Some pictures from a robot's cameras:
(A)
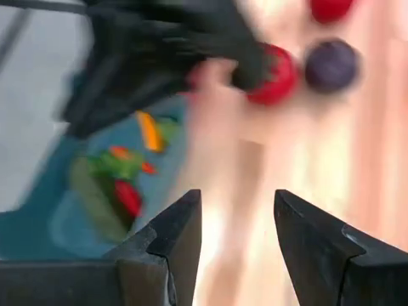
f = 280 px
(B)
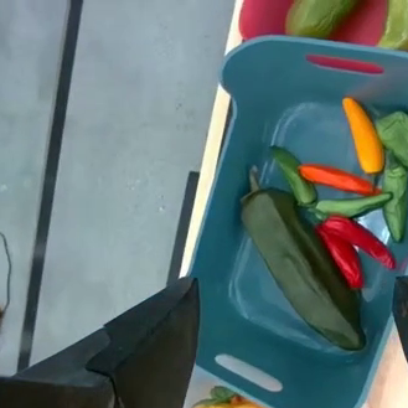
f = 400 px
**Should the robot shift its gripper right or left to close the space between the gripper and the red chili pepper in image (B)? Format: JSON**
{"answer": "right"}

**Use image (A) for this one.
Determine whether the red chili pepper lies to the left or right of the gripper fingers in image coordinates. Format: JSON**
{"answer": "left"}

